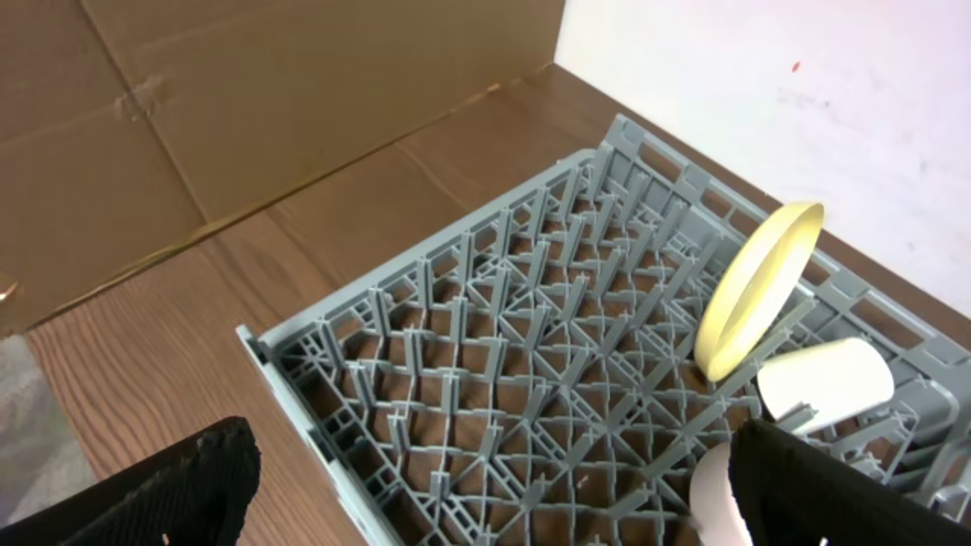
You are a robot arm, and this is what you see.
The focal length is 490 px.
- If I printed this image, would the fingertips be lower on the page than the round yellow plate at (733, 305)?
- Yep.
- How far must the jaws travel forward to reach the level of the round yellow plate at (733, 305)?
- Roughly 10.5 inches.
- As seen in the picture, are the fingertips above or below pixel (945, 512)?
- Above.
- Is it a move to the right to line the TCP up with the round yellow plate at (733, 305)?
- Yep.
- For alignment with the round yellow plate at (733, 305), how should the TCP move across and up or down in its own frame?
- 7.6 inches to the right, 4.8 inches down.
